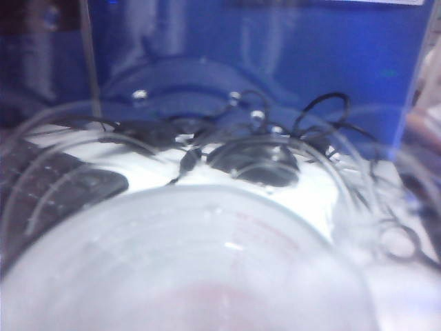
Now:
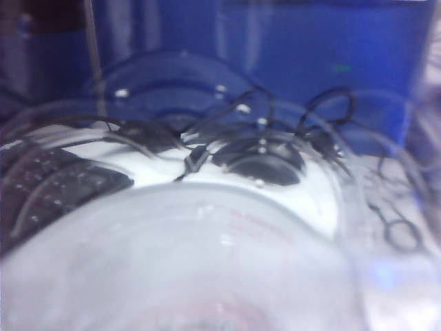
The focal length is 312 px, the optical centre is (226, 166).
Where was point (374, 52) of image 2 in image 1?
[370, 56]
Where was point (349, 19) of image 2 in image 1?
[346, 22]
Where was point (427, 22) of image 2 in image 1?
[423, 26]
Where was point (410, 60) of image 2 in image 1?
[406, 63]
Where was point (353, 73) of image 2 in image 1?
[350, 76]
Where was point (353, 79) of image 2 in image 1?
[350, 82]
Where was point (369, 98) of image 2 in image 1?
[365, 102]
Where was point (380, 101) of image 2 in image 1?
[376, 104]
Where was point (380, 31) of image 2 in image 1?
[376, 34]
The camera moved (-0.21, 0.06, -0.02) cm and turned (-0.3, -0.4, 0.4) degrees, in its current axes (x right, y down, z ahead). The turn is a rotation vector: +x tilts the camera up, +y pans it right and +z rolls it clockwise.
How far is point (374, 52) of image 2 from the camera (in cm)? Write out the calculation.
Same point in image 1: (370, 56)
Lens distortion: small
With the camera's turn undone = (370, 56) rotated by (0.3, 0.4, -0.4) degrees = (372, 53)
Parallax in x = 372 − 374 = -2 px, too small to triangulate
Depth ≈ 48.4 cm
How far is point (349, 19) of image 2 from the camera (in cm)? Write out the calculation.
Same point in image 1: (346, 22)
Lens distortion: small
With the camera's turn undone = (346, 22) rotated by (0.3, 0.4, -0.4) degrees = (348, 19)
Parallax in x = 348 − 349 = -1 px, too small to triangulate
Depth ≈ 47.2 cm
